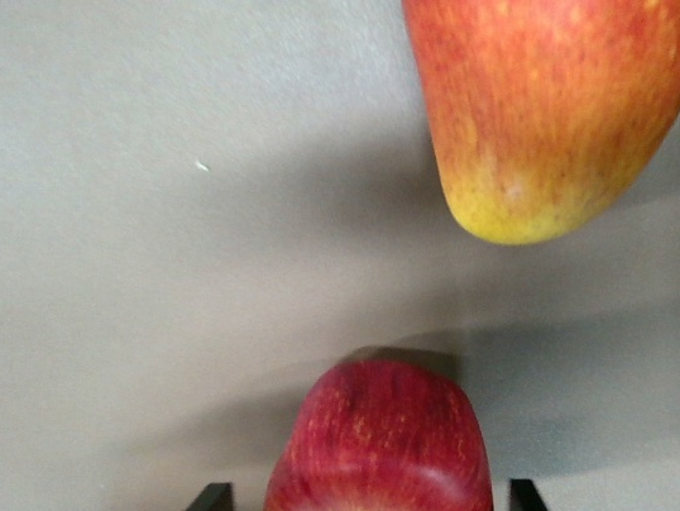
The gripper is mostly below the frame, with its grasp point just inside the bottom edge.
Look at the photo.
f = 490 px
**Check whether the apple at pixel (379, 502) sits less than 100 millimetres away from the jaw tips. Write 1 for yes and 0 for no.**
1

